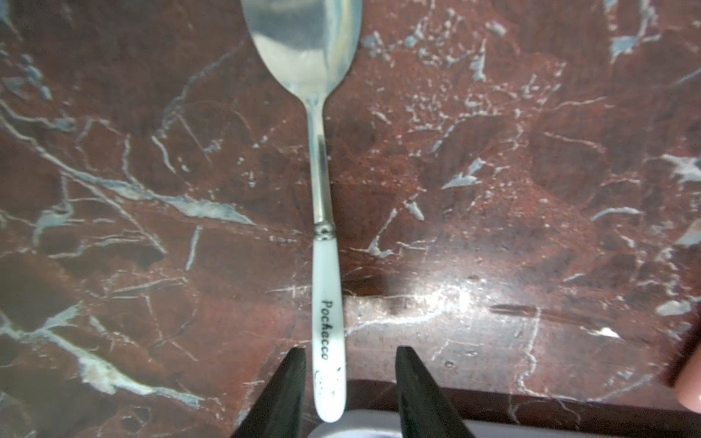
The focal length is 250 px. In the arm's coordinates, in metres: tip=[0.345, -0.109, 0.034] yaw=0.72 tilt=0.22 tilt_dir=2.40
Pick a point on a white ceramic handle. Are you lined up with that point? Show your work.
White ceramic handle: at (327, 283)
Going straight down, the gripper lands at: (351, 322)
Offset right in the picture: about -0.009 m
Offset up in the picture: about 0.025 m
Picture right, in the arm's axes = (cos(yaw), sin(yaw)) = (cos(0.72), sin(0.72)) = (0.752, 0.659)
Picture up, in the arm's axes = (-sin(yaw), cos(yaw)) = (-0.659, 0.752)
Move = offset right * picture right + offset up * picture up = -0.009 * (0.752, 0.659) + 0.025 * (-0.659, 0.752) = (-0.023, 0.013) m
Target = tip + move = (0.345, -0.109) + (-0.023, 0.013) = (0.322, -0.096) m
Distance to move = sqrt((-0.023)^2 + 0.013^2) = 0.026 m
Lined up (within 0.02 m)? 0.026 >= 0.02, so no
